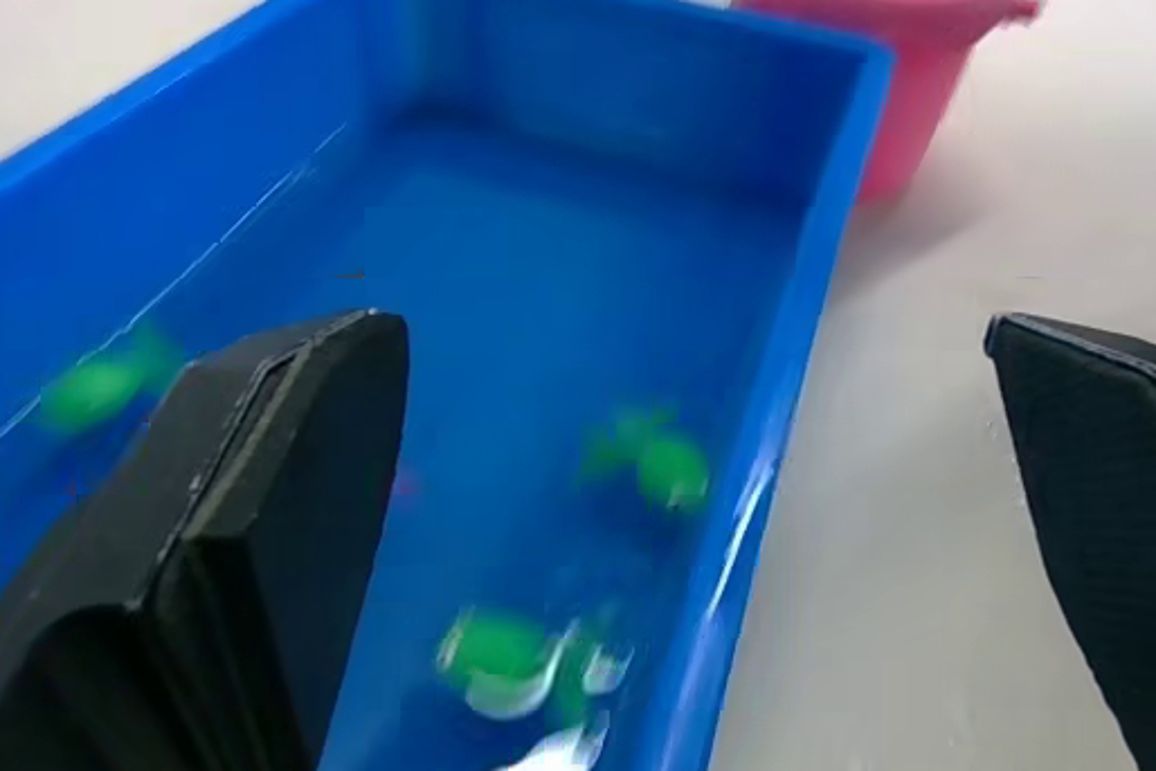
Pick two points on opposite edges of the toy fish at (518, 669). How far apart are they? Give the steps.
Physical size ≈ 3.8 cm
Edges: (437, 658), (620, 683)
Size in the image = sqrt((620 - 437)^2 + (683 - 658)^2) = 185 px
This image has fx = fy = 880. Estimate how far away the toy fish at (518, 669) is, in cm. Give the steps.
Depth = focal length * physical size / size in the image = 880 * 3.8 / 185 = 18.1 cm
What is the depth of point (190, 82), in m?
0.24
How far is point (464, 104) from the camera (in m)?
0.34
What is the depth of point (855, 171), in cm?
23.5
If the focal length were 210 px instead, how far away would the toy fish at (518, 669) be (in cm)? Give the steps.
Depth = focal length * physical size / size in the image = 210 * 3.8 / 185 = 4.3 cm
